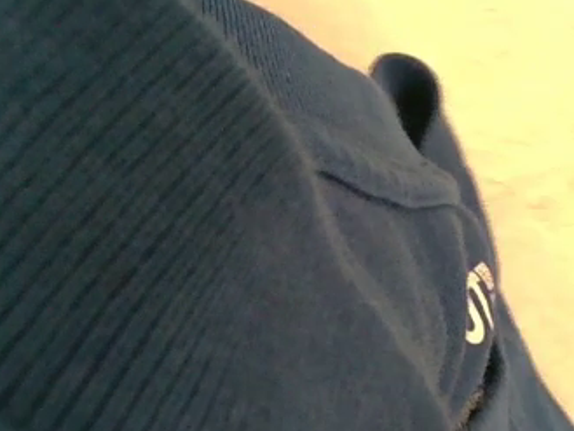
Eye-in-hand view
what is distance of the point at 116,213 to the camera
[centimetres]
Roughly 5.3 centimetres.
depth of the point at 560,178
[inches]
I'd estimate 10.7 inches.
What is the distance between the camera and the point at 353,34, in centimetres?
Approximately 29.1 centimetres.
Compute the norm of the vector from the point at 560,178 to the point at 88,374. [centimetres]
Looks like 25.8 centimetres.
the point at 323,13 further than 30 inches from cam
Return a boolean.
false
